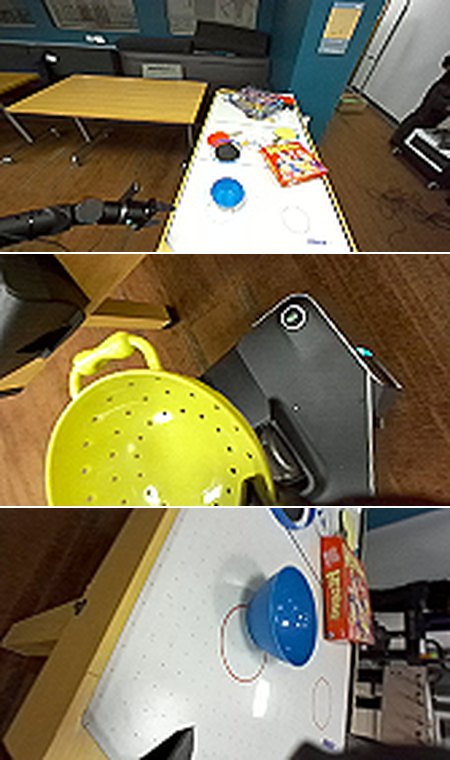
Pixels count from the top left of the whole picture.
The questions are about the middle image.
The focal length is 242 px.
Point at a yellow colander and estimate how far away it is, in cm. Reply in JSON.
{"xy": [154, 448], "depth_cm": 16.4}
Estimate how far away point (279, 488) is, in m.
0.123
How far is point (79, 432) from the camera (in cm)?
15.2
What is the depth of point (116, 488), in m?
0.157
